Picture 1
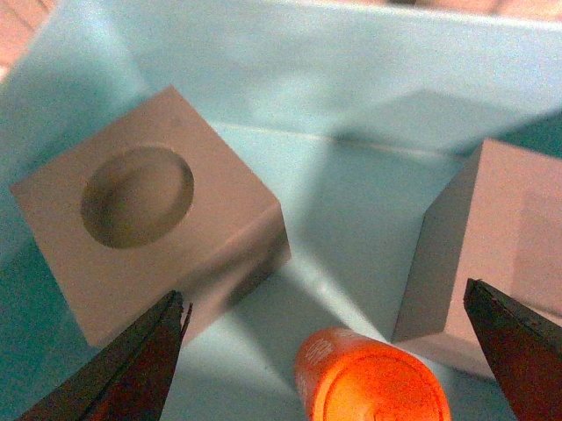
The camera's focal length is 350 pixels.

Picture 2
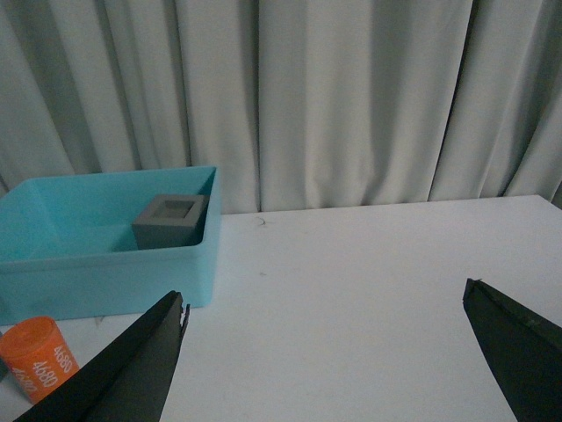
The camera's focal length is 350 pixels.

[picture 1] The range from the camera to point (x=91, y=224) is 6.0 in.
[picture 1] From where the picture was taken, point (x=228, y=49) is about 8.2 in away.
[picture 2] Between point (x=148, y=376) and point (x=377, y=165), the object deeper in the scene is point (x=377, y=165).
